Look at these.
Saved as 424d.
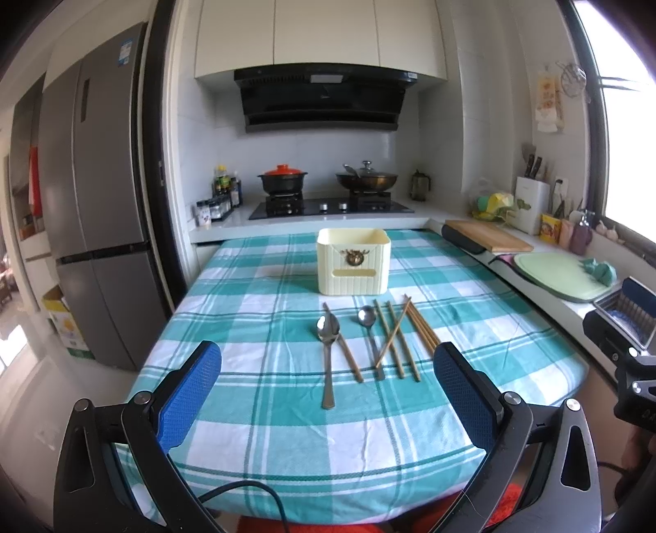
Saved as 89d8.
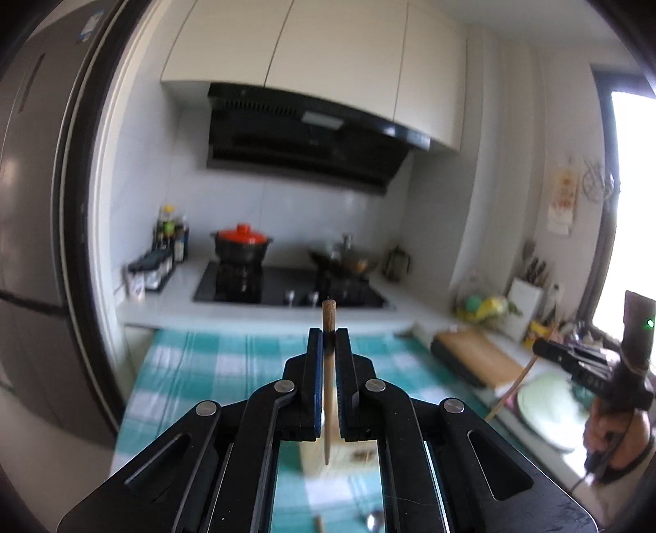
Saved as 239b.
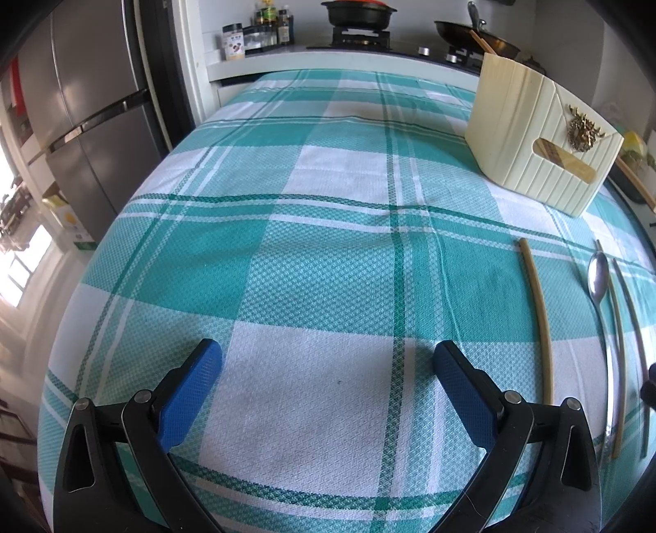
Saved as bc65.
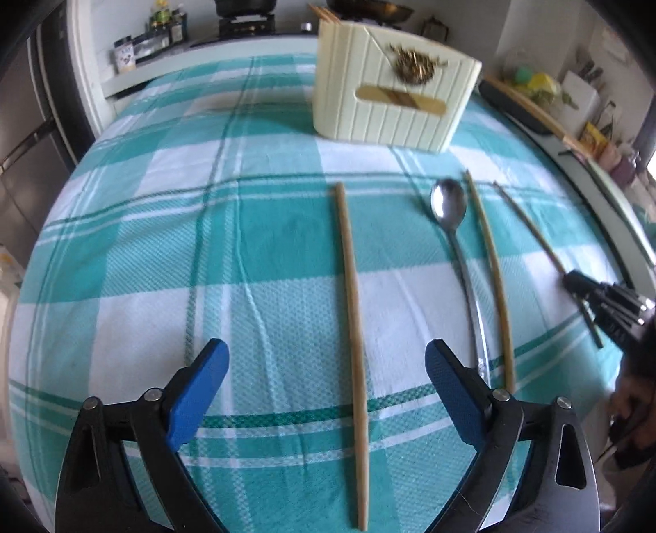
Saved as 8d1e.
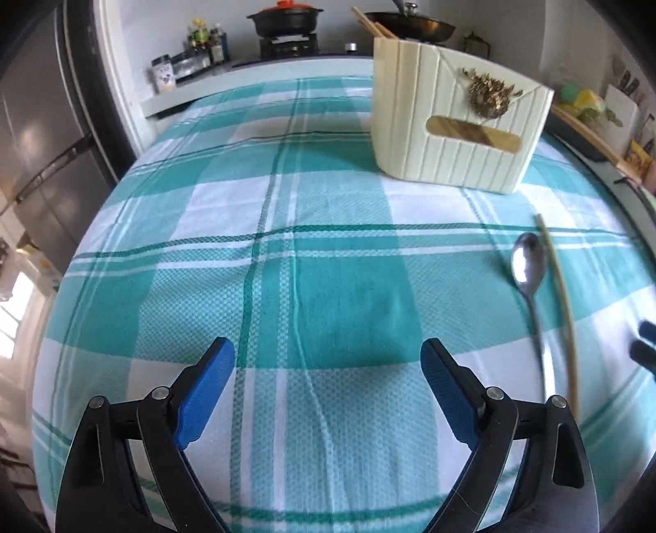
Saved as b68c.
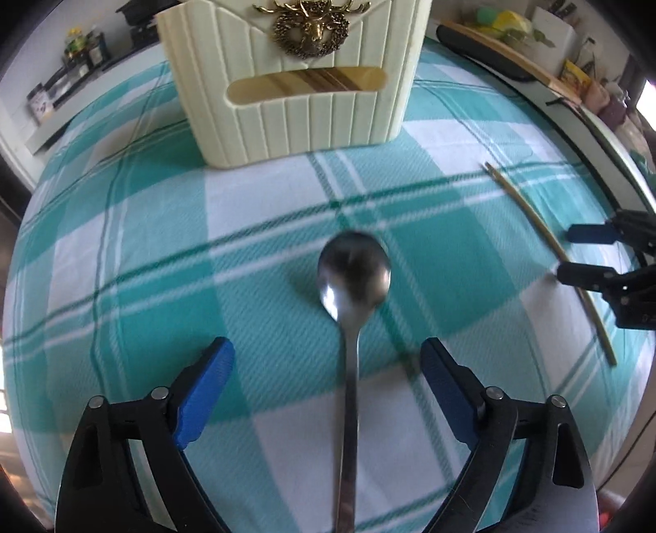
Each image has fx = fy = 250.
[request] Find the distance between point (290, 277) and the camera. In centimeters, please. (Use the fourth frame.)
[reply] 15.0
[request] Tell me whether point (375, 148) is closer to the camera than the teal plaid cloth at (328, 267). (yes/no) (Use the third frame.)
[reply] No.
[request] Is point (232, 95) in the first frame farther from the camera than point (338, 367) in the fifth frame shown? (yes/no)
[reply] Yes.
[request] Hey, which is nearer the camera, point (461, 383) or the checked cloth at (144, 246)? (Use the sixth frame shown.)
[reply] point (461, 383)
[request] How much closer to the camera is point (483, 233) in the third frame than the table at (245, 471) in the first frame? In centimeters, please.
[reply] 5.8
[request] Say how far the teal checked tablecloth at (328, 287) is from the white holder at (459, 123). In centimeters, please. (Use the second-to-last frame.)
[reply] 16.6
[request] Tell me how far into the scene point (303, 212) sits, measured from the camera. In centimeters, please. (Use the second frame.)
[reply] 123.7
